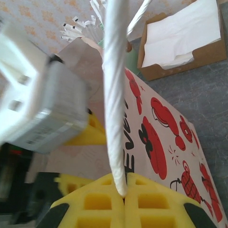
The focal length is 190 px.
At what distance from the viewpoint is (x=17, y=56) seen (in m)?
0.106

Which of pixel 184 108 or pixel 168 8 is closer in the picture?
pixel 184 108

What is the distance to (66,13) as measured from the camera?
701mm

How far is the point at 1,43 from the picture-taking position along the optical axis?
10.3cm

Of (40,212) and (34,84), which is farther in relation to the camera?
(40,212)

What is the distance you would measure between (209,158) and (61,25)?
2.373ft

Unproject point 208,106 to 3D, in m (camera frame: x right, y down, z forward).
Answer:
(0.196, -0.015, 0.371)

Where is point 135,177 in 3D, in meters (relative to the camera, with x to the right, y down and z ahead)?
(0.010, 0.029, 0.084)

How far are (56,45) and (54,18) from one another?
0.507 ft

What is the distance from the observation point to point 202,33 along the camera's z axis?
0.410 m

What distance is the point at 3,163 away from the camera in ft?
0.436

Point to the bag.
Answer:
[161,142]

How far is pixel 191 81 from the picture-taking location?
42.8cm

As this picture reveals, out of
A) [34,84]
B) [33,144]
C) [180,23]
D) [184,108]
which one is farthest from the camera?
[180,23]

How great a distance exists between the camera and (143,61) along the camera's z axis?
0.500 meters

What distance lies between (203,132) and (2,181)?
0.335 m

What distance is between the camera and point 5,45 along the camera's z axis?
0.104 m

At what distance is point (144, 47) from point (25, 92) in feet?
1.602
